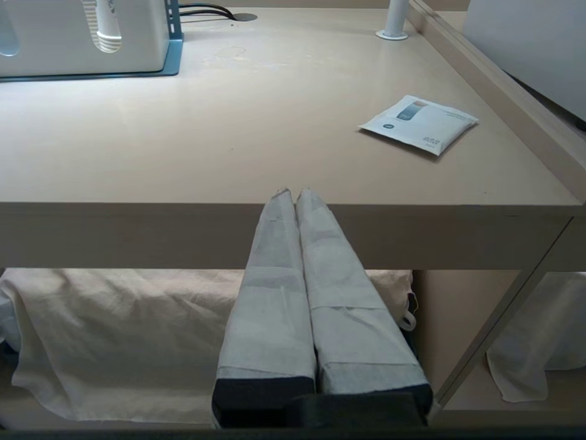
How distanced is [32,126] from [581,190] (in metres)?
0.60

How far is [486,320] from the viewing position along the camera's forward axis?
564mm

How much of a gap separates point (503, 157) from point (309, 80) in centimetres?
28.1

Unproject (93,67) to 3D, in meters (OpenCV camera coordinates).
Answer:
(-0.289, -0.221, 0.560)

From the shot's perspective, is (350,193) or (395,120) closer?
(350,193)

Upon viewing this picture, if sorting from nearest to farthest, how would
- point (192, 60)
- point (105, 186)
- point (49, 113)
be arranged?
point (105, 186), point (49, 113), point (192, 60)

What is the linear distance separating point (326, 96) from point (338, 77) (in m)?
0.07

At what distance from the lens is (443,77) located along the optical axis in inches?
24.46

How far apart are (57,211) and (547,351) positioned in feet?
2.69

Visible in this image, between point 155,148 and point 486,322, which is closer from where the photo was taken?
point 155,148

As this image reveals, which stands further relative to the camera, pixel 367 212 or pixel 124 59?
pixel 124 59

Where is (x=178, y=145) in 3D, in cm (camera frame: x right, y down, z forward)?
(-13.0, -8.4, 44.3)

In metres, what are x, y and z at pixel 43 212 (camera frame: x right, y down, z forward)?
(-0.241, -0.007, 0.366)

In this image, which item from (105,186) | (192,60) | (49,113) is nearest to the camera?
(105,186)

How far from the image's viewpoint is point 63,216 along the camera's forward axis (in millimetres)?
370

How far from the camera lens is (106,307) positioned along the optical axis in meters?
0.67

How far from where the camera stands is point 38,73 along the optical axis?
552mm

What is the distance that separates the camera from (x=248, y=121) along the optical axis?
1.613 feet

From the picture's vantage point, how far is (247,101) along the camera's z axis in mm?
532

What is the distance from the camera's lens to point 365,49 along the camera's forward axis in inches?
27.46

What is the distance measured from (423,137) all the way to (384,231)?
132 millimetres

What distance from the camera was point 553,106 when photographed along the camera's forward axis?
55.7 centimetres

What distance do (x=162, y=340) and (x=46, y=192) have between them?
1.316ft
